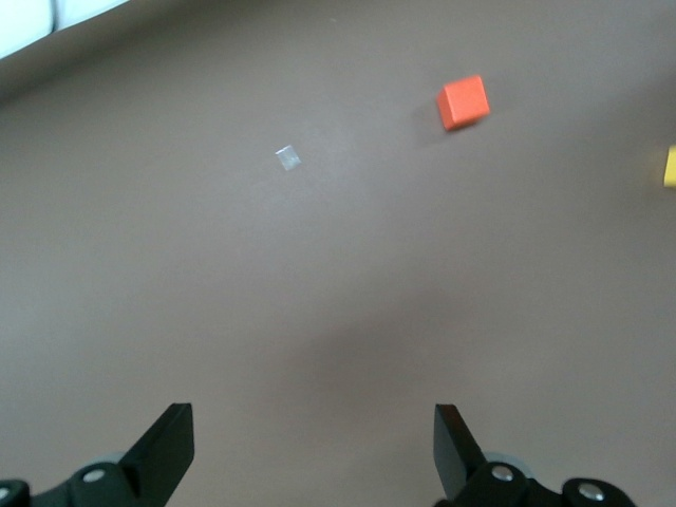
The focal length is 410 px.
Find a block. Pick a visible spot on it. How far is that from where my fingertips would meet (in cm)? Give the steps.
Where the fingertips would meet: pixel (315, 412), depth ≈ 16.4 cm
Block: pixel (461, 99), depth ≈ 52.2 cm
Forward = object depth − fingertip depth = 52.2 − 16.4 = 35.8 cm
Right of the fingertips ≈ 16.4 cm
Down from the fingertips ≈ -26.5 cm
Distance = √(forward² + right² + down²) = √(35.8² + 16.4² + (-26.5)²) = 47.5 cm
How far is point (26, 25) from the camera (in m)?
0.546
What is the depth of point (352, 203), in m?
0.583
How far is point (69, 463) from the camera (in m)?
0.617
